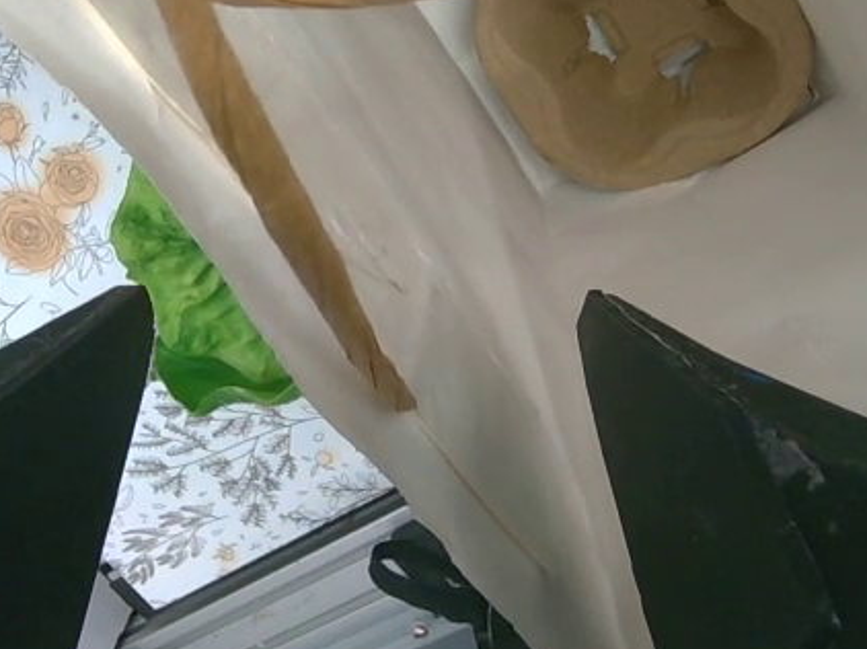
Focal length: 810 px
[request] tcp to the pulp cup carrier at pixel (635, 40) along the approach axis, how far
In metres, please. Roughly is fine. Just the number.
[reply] 0.17
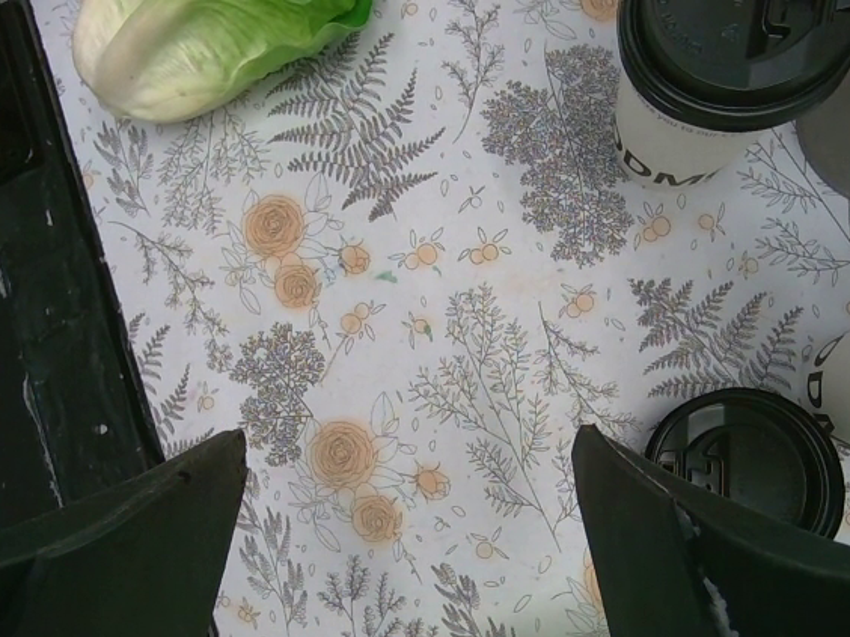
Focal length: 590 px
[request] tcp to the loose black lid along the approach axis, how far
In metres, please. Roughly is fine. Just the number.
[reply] 0.08
